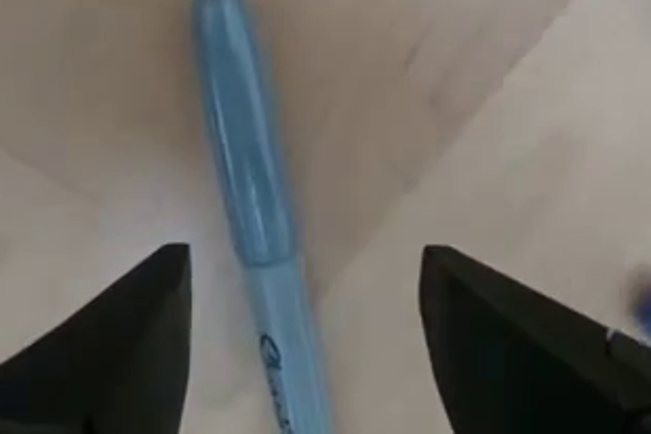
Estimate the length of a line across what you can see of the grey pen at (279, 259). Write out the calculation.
Physical span: about 1.3 cm
Edge pixels: (241, 267), (301, 255)
Span in pixels = sqrt((301 - 241)^2 + (267 - 255)^2) = 61 px
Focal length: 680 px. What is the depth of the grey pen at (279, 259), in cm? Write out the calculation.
Depth = focal length * physical span / span in pixels = 680 * 1.3 / 61 = 14.5 cm
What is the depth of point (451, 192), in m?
0.155
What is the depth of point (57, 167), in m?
0.148
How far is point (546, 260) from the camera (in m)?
0.162
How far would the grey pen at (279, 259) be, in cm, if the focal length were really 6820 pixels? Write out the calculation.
Depth = focal length * physical span / span in pixels = 6820 * 1.3 / 61 = 145.3 cm
